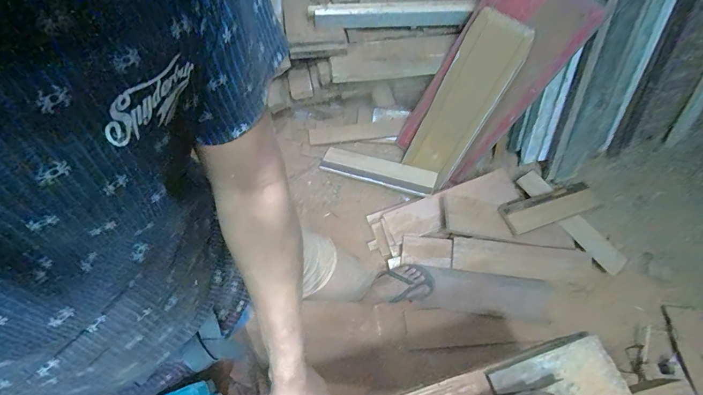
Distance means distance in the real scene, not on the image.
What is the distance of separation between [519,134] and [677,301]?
2.439 ft

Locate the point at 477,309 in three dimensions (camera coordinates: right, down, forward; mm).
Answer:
(409, 364, 1190)

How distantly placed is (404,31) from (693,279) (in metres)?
1.262

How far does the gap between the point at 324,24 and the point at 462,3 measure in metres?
0.449

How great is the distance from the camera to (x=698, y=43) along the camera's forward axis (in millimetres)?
970

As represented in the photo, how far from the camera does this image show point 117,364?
323mm

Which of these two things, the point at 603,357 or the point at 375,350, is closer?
the point at 603,357

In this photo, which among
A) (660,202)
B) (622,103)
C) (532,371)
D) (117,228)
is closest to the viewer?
(117,228)

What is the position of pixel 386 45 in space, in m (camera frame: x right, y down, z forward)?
(0.117, -0.516, 1.243)

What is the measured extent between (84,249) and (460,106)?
50.78 inches

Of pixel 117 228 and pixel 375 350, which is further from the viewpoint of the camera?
pixel 375 350

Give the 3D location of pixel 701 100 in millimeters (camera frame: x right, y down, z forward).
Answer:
(1062, -295, 1115)

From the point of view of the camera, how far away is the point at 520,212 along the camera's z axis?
124.3 cm

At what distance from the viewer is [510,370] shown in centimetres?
62.0

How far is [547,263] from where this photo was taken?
118.2cm

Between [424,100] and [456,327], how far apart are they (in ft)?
2.679

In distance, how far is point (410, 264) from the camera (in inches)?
49.87

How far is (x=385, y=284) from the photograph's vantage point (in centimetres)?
122.7

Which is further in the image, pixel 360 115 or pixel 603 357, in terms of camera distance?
pixel 360 115

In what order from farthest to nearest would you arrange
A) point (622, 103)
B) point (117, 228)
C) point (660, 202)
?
point (660, 202) → point (622, 103) → point (117, 228)

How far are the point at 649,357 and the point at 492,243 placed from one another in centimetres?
57.5

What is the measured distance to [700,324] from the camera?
1.152 m

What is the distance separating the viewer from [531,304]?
1137 mm
